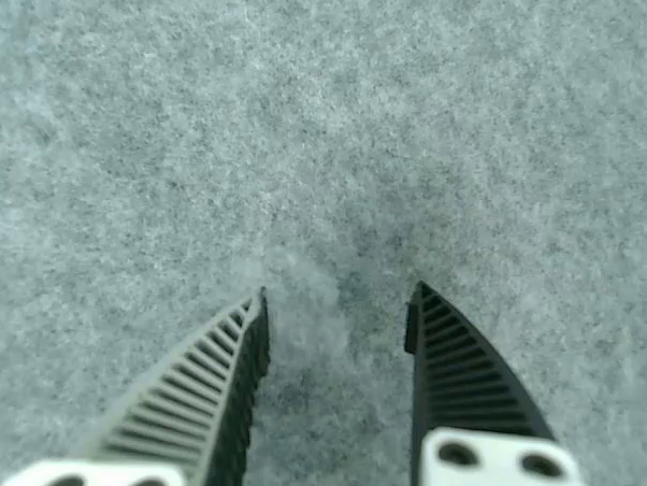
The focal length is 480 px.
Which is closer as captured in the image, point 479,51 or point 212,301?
point 212,301

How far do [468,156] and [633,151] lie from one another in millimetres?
75

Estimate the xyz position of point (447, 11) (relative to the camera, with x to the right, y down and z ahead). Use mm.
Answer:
(41, -77, 163)

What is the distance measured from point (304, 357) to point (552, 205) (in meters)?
0.104

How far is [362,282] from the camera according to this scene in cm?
14.7

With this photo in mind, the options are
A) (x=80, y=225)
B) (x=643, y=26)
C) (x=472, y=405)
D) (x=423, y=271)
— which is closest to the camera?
(x=472, y=405)

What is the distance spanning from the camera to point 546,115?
0.571ft

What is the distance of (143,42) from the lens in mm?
129

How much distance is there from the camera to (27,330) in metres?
0.117

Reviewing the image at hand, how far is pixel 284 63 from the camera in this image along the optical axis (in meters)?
0.143

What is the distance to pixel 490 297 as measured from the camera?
16.2 cm

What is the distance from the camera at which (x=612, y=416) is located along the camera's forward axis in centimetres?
17.6

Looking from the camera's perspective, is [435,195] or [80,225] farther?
[435,195]

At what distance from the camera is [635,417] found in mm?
180

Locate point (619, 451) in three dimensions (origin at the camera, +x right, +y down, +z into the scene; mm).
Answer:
(108, 76, 177)

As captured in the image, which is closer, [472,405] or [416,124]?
[472,405]

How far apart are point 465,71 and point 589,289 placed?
0.297 feet

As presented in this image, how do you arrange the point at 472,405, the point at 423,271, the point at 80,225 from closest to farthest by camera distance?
the point at 472,405
the point at 80,225
the point at 423,271

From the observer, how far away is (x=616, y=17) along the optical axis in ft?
0.615

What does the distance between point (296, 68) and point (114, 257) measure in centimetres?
7.4

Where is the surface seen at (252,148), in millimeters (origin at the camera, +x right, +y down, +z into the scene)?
(-20, -27, 138)

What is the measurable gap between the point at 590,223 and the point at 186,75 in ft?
0.486

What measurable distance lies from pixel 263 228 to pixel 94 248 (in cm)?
4.4
